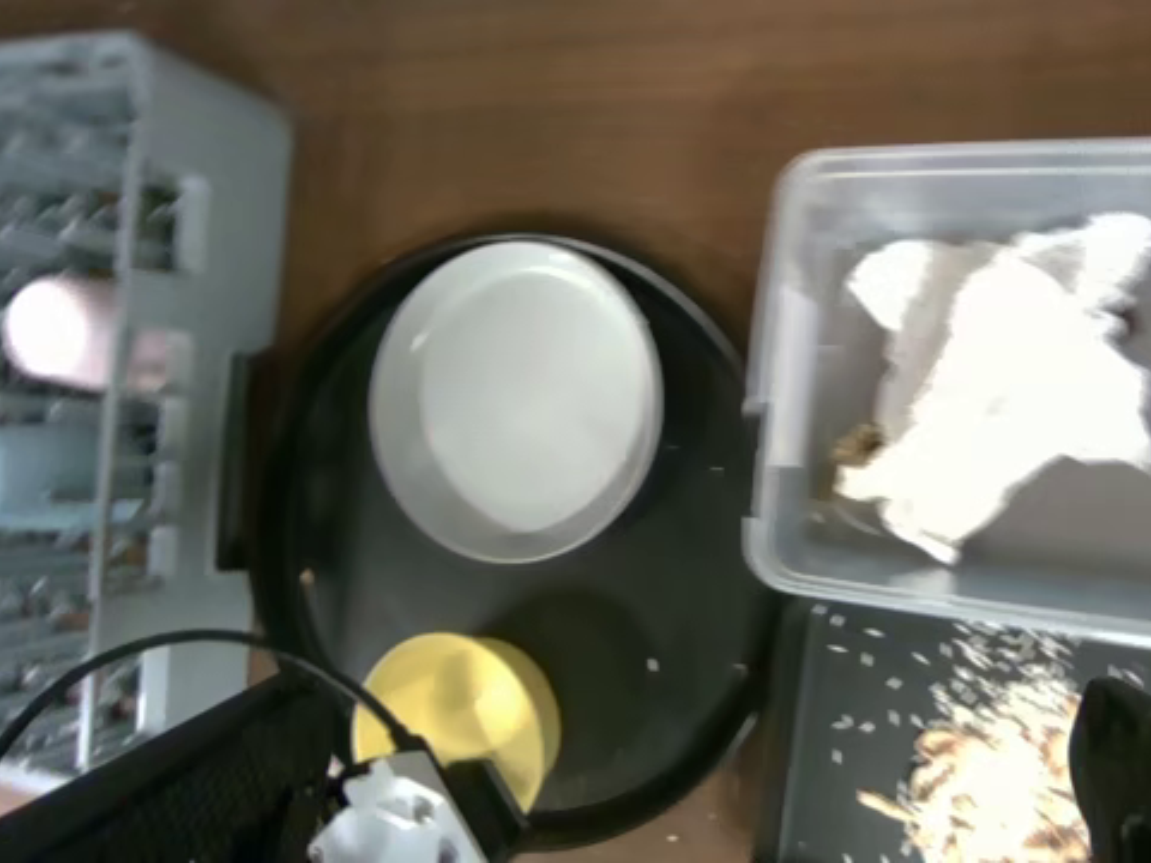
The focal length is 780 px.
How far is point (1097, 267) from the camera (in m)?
0.343
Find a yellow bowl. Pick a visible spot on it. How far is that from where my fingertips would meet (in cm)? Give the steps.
Where the fingertips would meet: pixel (693, 715), depth: about 9.5 cm
Yellow bowl: pixel (459, 684), depth: about 46.7 cm
Forward = object depth - fingertip depth = 46.7 - 9.5 = 37.2 cm
Right of the fingertips: about -14.2 cm
Down from the fingertips: about 11.8 cm
Straight-line distance = sqrt(forward^2 + right^2 + down^2) = sqrt(37.2^2 + (-14.2)^2 + 11.8^2) = 41.5 cm
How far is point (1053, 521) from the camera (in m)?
0.386
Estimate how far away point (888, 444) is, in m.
0.360
